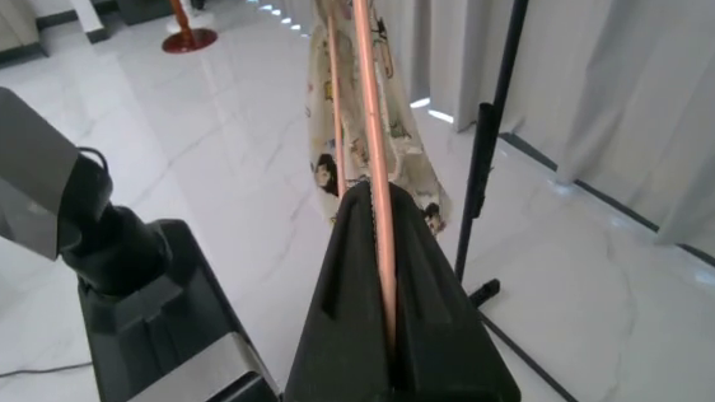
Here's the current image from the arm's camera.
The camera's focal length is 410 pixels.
How far away from the viewer does the spot at pixel 168,43 sit? A rough figure will do. Spell it out.

two hundred eighty-five centimetres

How far away from the viewer does the spot at pixel 158,339 sit? A rough figure will do. Spell it out.

forty-two centimetres

How far away from the viewer does the spot at pixel 263,20 sit? A rough figure will do. Spell it out.

three hundred four centimetres

How far away from the viewer does the spot at pixel 103,289 sit? A rough figure will do. Spell it out.

forty-four centimetres

How far away from the viewer does the spot at pixel 457,182 sit? A rough figure will do. Spell it out.

one hundred seventy centimetres

How far away from the viewer does the spot at pixel 267,66 sit? A rough figure will do. Spell it out.

two hundred fifty-four centimetres

The spot at pixel 172,54 is how far from the camera? A rough figure will do. Spell it out.

two hundred seventy-eight centimetres

